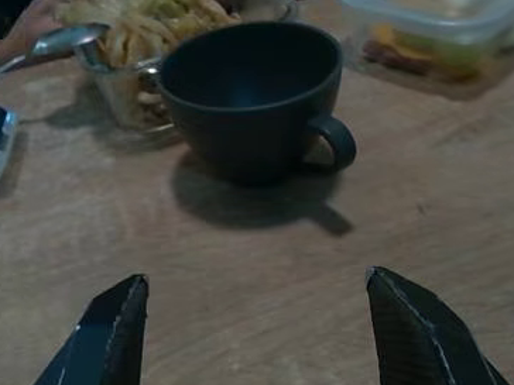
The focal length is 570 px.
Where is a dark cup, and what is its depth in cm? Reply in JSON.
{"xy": [264, 129], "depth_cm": 27.2}
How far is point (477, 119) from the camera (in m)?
0.338
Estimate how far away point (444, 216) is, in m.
0.284
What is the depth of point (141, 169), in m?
0.352
